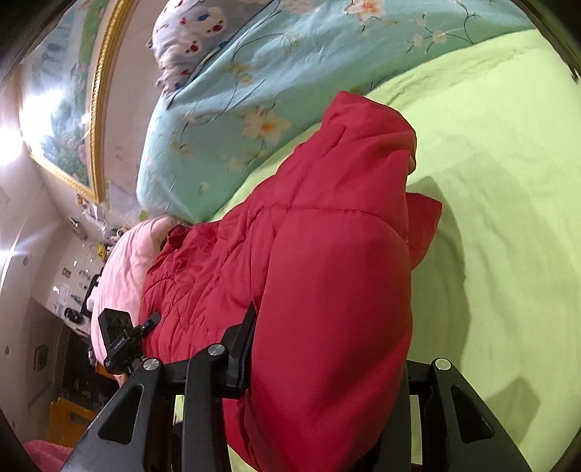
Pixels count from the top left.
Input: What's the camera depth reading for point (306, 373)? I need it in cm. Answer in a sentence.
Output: Point (306, 373) sits about 6.3 cm away.
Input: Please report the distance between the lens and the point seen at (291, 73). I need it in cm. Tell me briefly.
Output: Roughly 30.9 cm from the viewpoint.
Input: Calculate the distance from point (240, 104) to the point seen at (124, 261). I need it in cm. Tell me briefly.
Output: Close to 71.4 cm.
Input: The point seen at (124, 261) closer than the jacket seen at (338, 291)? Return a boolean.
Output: False
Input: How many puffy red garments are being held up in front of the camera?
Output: One
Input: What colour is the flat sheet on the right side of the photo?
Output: Pale green
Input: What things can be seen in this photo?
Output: A puffy red garment held by a black gripper, a pale green sheet, floral bedding and a gold-framed mirror or picture.
